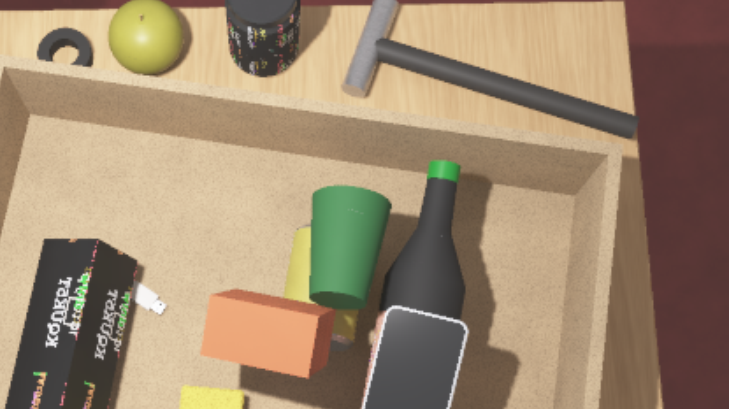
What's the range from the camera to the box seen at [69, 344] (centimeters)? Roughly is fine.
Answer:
Approximately 98 centimetres.
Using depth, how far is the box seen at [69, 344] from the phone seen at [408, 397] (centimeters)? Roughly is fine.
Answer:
Approximately 31 centimetres.
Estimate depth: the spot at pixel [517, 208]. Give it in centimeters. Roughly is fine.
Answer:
Approximately 114 centimetres.
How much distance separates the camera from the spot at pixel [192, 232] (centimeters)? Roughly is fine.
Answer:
Approximately 111 centimetres.
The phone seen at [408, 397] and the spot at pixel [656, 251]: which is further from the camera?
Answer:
The spot at pixel [656, 251].
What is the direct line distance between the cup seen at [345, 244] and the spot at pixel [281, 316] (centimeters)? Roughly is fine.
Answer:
Approximately 9 centimetres.
